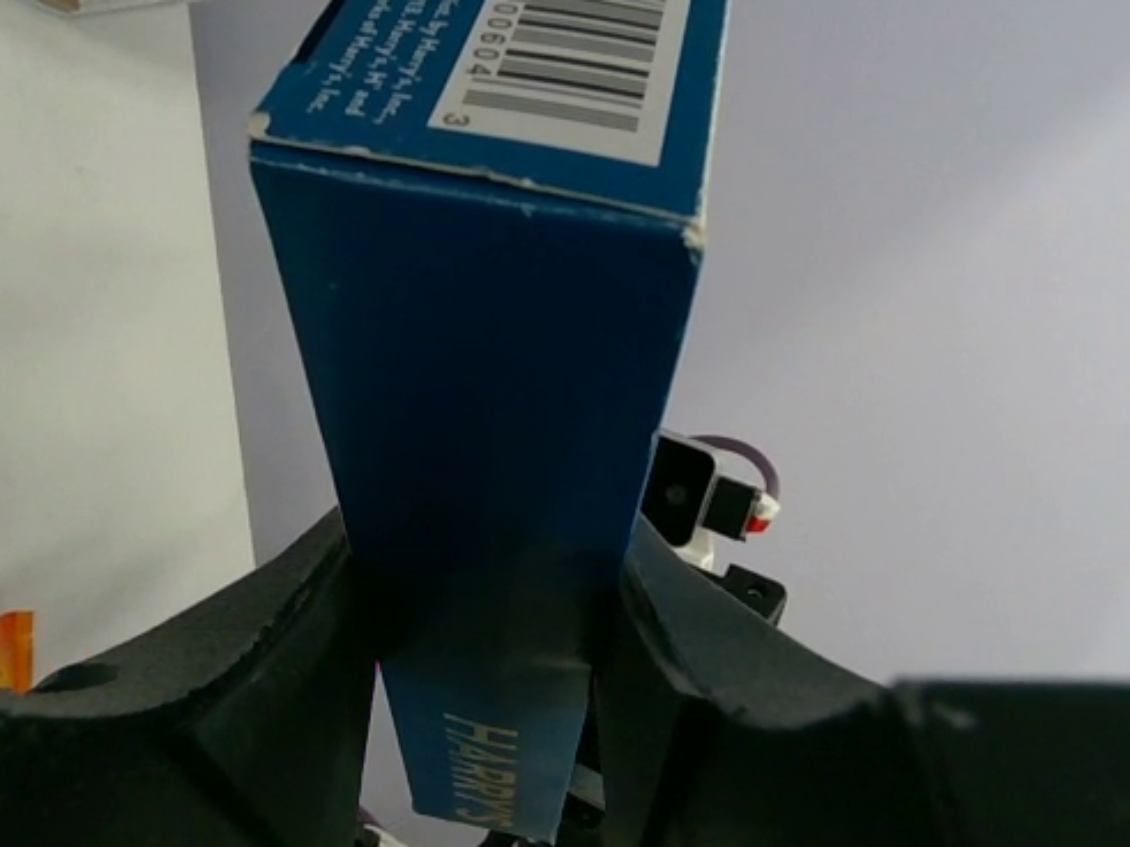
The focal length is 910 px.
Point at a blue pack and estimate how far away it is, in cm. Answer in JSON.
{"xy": [484, 134], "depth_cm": 6.8}
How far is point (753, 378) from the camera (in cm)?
76.8
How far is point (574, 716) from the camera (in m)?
0.136
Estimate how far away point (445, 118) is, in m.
0.069
